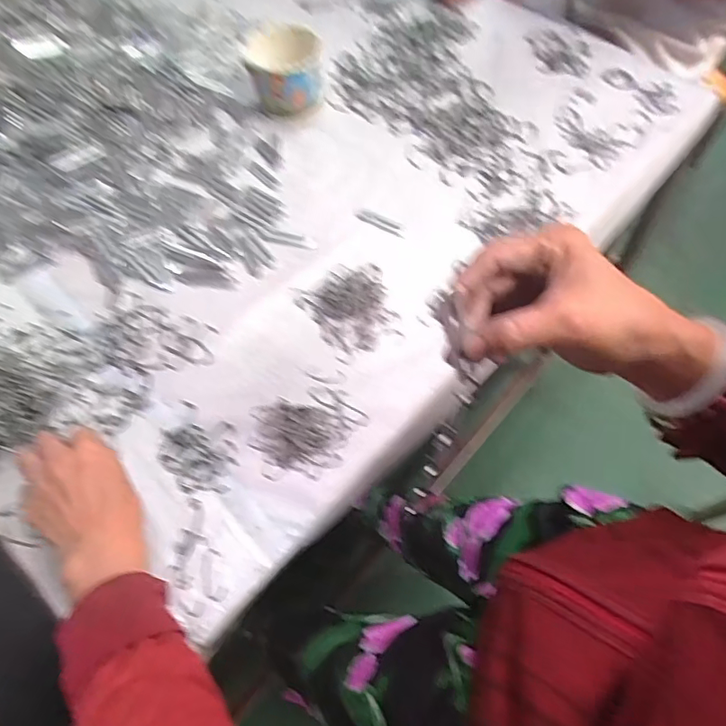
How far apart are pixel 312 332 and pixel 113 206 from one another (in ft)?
0.96

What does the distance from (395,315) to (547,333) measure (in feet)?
0.91

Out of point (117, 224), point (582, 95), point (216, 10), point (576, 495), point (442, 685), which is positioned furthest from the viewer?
point (216, 10)

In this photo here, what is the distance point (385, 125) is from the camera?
0.67 metres

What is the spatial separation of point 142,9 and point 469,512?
0.88m

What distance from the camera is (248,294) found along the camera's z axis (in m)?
0.55

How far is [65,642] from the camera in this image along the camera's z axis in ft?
1.01

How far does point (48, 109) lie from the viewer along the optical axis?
0.64m

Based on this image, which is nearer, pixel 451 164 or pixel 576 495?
pixel 576 495

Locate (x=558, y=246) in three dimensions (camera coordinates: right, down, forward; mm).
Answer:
(100, -60, 270)

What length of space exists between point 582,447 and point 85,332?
1.10m

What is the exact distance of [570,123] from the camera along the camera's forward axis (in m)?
0.66

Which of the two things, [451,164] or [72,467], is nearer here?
[72,467]

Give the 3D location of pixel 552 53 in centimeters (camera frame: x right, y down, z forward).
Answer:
(26.3, -42.9, 73.1)

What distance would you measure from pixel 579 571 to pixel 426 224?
14.72 inches

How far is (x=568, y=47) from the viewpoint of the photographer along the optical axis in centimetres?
73.6

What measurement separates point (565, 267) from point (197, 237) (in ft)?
1.41

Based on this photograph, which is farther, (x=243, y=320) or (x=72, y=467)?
(x=243, y=320)

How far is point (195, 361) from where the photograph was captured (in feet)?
1.67

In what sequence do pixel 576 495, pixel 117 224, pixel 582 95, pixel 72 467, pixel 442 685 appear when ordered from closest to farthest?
pixel 72 467, pixel 442 685, pixel 576 495, pixel 117 224, pixel 582 95

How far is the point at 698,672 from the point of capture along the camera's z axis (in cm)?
21.7

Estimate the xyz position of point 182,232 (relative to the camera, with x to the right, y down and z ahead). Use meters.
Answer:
(-0.199, -0.143, 0.581)

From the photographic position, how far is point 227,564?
42.1 cm
